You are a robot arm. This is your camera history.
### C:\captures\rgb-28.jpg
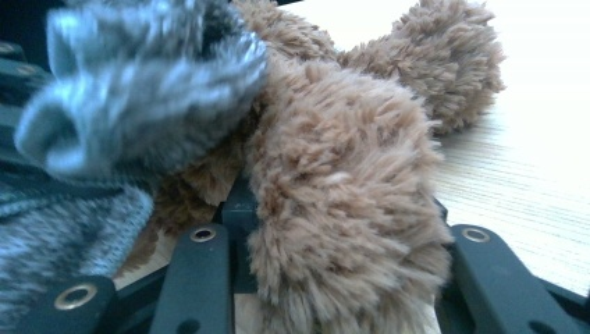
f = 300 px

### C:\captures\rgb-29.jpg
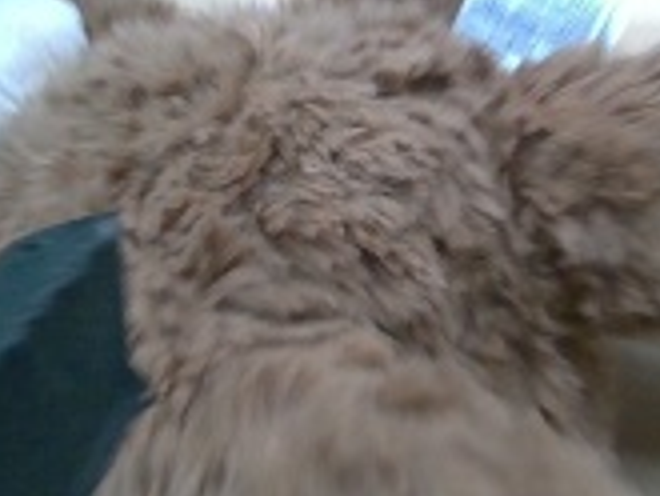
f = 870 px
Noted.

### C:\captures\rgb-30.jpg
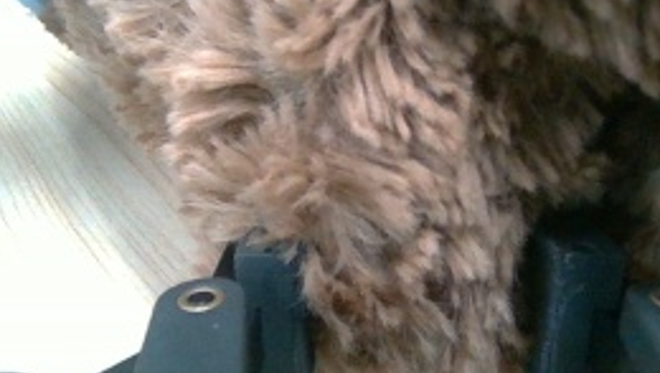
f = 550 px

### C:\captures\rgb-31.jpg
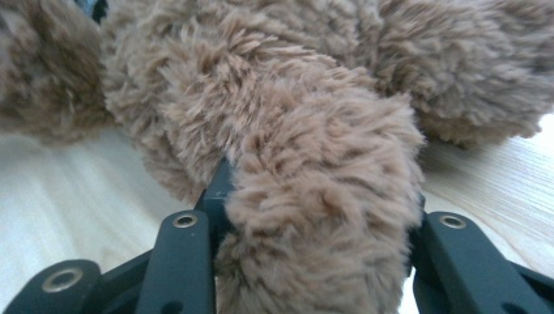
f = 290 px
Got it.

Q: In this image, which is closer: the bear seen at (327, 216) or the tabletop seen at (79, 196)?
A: The bear
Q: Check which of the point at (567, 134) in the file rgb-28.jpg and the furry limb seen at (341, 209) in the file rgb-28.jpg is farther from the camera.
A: The point at (567, 134) in the file rgb-28.jpg
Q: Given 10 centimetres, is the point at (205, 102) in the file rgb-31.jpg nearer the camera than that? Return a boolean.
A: True
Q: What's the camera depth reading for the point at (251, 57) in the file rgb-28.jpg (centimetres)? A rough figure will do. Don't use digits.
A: Eight centimetres
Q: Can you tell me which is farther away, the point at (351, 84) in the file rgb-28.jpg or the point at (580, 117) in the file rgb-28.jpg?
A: The point at (580, 117) in the file rgb-28.jpg
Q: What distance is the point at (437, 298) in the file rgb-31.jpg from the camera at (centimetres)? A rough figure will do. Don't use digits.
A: Six centimetres
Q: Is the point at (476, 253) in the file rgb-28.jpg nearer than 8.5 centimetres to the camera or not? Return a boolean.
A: True
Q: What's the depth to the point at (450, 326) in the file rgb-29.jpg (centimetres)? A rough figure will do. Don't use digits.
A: Sixteen centimetres
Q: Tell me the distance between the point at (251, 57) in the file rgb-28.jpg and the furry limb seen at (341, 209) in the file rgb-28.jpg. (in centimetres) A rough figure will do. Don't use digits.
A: Four centimetres
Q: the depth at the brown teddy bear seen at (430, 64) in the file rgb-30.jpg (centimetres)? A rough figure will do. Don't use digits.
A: Seven centimetres
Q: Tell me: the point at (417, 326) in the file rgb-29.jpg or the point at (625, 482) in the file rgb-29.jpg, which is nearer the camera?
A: The point at (417, 326) in the file rgb-29.jpg
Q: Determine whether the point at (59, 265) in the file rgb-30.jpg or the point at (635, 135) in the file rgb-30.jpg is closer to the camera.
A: The point at (635, 135) in the file rgb-30.jpg
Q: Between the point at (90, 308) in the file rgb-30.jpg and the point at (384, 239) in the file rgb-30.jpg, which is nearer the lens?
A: The point at (384, 239) in the file rgb-30.jpg
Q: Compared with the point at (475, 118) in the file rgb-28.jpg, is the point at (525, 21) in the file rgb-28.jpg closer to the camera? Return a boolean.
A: False
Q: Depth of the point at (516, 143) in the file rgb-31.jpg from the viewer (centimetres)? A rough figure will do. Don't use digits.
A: Sixteen centimetres
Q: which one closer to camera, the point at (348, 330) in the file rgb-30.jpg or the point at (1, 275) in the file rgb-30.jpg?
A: The point at (348, 330) in the file rgb-30.jpg
